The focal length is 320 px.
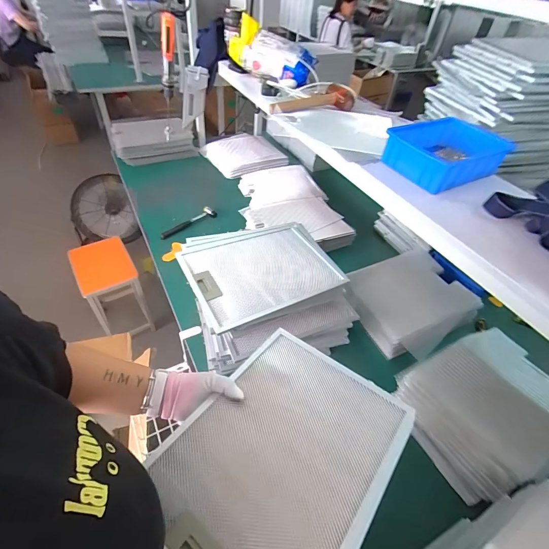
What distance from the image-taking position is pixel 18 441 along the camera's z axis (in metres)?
0.206

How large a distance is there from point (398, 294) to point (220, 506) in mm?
719

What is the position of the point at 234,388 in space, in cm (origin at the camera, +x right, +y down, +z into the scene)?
(-6.2, 17.5, 48.3)

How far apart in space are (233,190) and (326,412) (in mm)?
1275

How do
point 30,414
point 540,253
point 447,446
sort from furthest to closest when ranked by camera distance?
point 447,446 > point 540,253 > point 30,414

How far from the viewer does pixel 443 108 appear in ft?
2.968

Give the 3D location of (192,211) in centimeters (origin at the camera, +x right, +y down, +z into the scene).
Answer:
(-44.1, -34.0, 170.4)

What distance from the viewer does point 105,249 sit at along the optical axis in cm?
158.6

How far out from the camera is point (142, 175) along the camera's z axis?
1.639 m

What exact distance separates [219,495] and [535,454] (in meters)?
0.603

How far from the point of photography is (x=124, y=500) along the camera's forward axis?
0.249 meters

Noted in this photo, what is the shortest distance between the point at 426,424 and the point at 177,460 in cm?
55.2

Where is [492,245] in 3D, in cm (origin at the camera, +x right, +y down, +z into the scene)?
(43.7, -5.7, 63.2)

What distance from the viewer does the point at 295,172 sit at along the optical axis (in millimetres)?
1469

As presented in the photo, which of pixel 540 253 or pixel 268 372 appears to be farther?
pixel 540 253

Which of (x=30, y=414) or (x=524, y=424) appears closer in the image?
(x=30, y=414)

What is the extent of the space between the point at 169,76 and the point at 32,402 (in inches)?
40.91

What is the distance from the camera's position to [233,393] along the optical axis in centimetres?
48.3

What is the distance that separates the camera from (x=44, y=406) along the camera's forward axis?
0.234m

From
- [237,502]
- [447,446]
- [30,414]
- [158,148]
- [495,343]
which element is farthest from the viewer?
[158,148]

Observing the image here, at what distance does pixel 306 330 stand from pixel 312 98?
2.217 ft

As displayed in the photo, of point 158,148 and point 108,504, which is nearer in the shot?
point 108,504

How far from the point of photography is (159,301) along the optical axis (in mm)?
2196
